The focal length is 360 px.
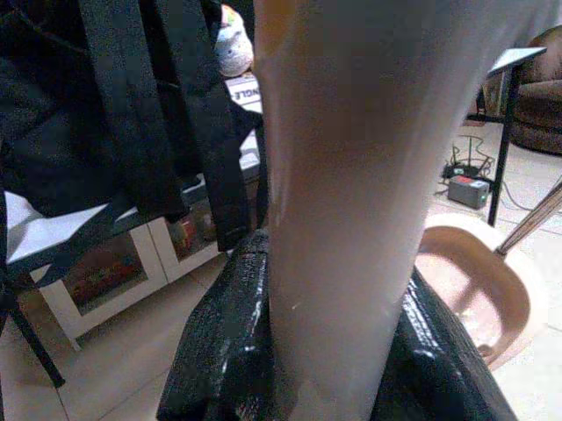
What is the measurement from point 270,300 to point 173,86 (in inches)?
12.48

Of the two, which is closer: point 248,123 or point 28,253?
point 28,253

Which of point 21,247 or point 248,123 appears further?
point 248,123

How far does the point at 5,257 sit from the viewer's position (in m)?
0.343

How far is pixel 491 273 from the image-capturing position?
51.0 cm

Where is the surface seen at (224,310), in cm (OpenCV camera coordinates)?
(-1.0, 1.7, 6.2)

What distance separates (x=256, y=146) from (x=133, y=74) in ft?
0.758

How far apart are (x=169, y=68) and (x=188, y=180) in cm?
11.2

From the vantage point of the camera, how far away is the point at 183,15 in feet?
1.008

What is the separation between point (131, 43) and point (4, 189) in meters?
0.223

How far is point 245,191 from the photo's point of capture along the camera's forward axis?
37.8cm

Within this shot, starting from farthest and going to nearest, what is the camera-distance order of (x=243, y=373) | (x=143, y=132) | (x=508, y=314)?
(x=508, y=314) → (x=143, y=132) → (x=243, y=373)

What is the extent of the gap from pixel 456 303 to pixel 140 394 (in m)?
0.752

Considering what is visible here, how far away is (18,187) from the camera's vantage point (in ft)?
1.216

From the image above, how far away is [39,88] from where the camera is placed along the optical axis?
32.9 cm

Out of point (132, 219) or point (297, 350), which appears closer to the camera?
point (297, 350)

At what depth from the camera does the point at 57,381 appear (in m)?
0.863

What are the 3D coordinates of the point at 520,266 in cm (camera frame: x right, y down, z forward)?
(32.3, 7.8, 48.7)

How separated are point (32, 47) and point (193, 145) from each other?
154 mm

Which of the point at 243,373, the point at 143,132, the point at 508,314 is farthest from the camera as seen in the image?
the point at 508,314

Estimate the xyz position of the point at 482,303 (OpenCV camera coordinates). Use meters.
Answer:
(0.282, 0.134, 0.506)

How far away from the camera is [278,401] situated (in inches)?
2.55

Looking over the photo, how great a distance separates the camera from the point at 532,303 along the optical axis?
454 mm
